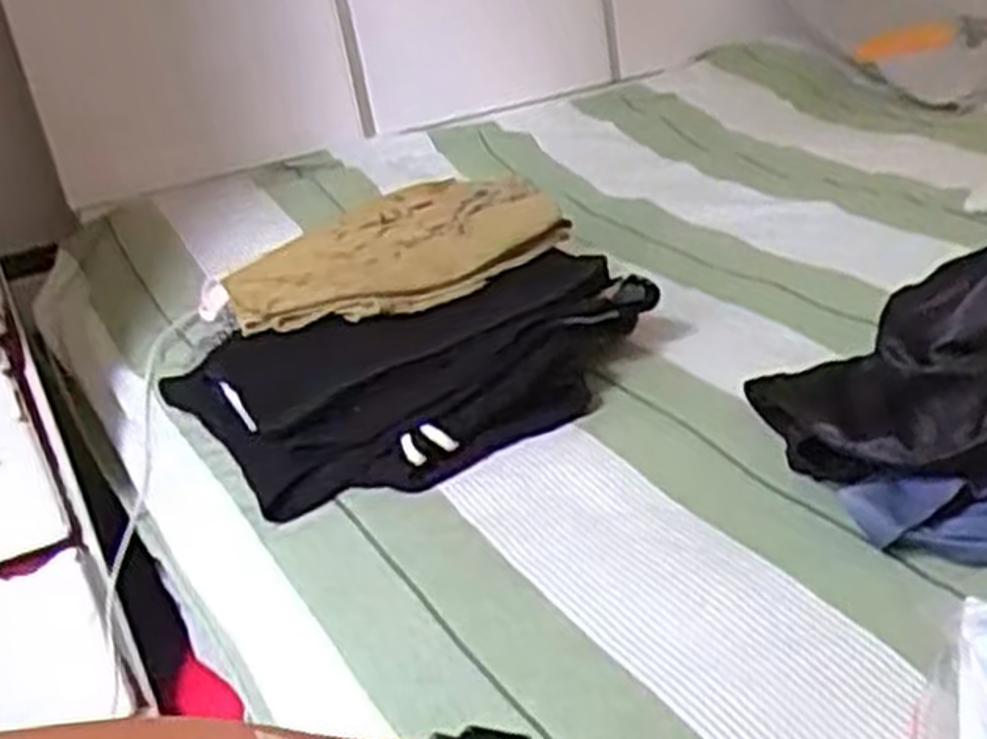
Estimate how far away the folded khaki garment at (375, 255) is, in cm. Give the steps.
Edge pixels: (231, 314), (551, 200)
Real span ≈ 27.6 cm
Apparent span = √((551 − 231)² + (314 − 200)²) = 340 px
Focal length ≈ 1150 px
Depth = focal length × real span ÷ apparent span = 1150 × 27.6 ÷ 340 = 93.4 cm
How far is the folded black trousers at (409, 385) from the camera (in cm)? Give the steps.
Edge pixels: (177, 410), (653, 285)
Real span ≈ 35.9 cm
Apparent span = √((653 − 177)² + (410 − 285)²) = 492 px
Depth = focal length × real span ÷ apparent span = 1150 × 35.9 ÷ 492 = 83.9 cm
